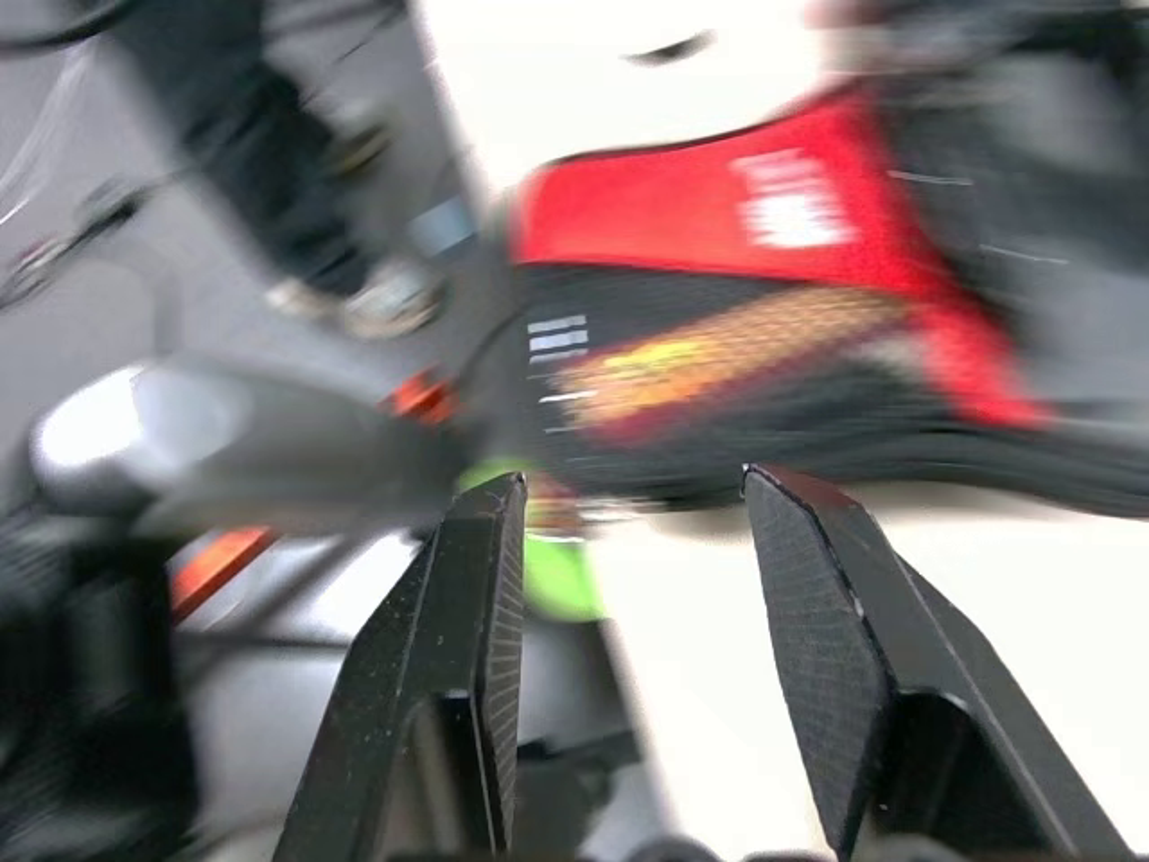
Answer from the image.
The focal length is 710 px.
Question: Determine the physical width of the white logo at pixel (792, 211). Use cm.
Answer: 2.9cm

Question: Please report the distance between the lens and the white logo at pixel (792, 211). Use cm.
Answer: 21.4cm

